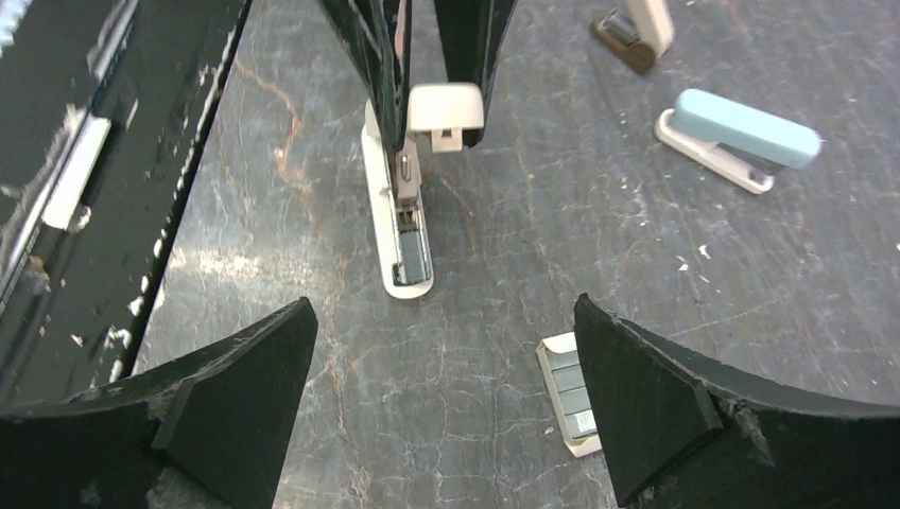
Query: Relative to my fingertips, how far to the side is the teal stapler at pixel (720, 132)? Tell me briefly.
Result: It's 20.2 centimeters right.
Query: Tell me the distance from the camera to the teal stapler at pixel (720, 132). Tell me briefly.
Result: 33.6 centimeters.
